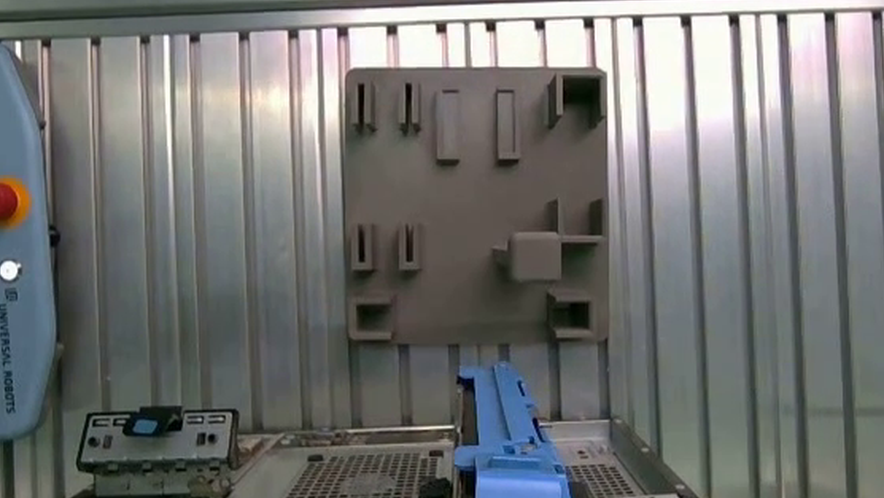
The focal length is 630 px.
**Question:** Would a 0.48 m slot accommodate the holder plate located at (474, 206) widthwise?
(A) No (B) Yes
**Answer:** (B) Yes

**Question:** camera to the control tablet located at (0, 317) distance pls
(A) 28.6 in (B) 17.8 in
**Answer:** (B) 17.8 in

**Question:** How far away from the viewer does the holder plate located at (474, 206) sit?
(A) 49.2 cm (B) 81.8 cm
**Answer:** (A) 49.2 cm

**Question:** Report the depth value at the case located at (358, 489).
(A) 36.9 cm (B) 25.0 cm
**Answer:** (A) 36.9 cm

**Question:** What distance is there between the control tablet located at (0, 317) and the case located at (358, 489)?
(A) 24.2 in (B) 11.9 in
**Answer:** (B) 11.9 in

